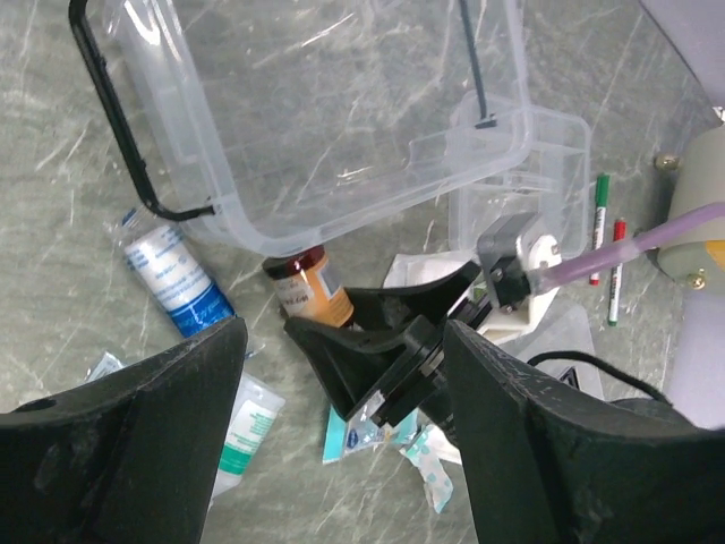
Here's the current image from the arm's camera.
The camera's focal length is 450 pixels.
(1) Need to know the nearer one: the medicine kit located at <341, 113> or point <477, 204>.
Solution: It looks like the medicine kit located at <341, 113> is nearer.
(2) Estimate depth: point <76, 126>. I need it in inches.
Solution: 10.0 inches, roughly.
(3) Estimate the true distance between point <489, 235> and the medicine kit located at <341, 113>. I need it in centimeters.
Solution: My estimate is 18.5 centimeters.
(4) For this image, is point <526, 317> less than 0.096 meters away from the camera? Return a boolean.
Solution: False
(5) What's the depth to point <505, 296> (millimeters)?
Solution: Roughly 214 millimeters.
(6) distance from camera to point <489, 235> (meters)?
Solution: Maybe 0.222 meters.
